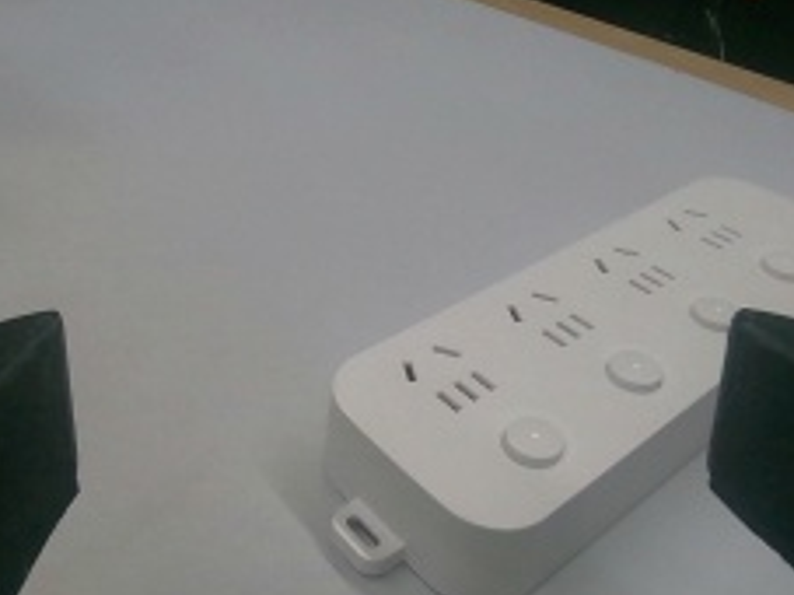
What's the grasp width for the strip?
2.8 inches.
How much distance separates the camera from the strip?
8.2 inches.
